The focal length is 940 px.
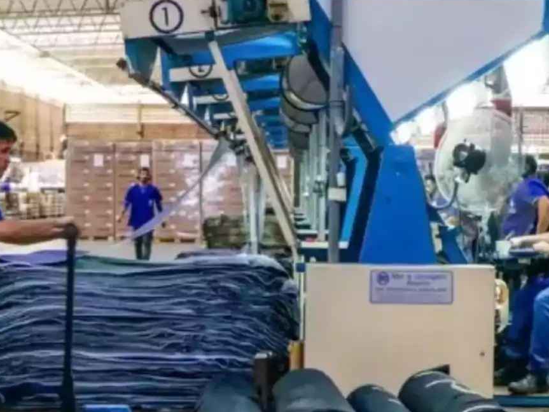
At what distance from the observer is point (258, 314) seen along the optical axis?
5201 millimetres

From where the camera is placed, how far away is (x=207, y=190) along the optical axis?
19.3m

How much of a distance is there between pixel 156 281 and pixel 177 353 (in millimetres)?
478

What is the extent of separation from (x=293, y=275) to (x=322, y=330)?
6.80 ft

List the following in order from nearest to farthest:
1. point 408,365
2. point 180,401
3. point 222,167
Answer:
point 408,365 → point 180,401 → point 222,167

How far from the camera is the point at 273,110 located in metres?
8.16

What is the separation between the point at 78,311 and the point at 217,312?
0.76 meters

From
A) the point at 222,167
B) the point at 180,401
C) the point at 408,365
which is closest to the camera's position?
the point at 408,365

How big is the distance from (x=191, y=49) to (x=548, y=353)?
8.50ft

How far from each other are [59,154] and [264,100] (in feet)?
83.4

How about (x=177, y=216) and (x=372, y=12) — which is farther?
(x=177, y=216)

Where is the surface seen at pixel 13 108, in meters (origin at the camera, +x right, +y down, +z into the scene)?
(-8.43, -3.15, 30.47)

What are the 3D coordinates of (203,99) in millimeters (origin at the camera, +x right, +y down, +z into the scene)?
(-507, -763, 6759)

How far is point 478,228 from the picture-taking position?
7.21 m

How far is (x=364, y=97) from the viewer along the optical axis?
407cm

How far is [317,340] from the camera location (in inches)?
156

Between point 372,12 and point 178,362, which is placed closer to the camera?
point 372,12

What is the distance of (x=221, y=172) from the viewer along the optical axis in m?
19.3

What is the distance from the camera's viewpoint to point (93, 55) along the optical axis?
97.1 feet

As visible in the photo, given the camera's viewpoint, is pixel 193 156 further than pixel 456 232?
Yes

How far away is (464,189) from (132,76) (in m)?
2.53

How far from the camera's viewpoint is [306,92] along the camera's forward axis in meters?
5.49

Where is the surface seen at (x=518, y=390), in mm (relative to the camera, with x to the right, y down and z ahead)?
(1337, 1012, 5152)
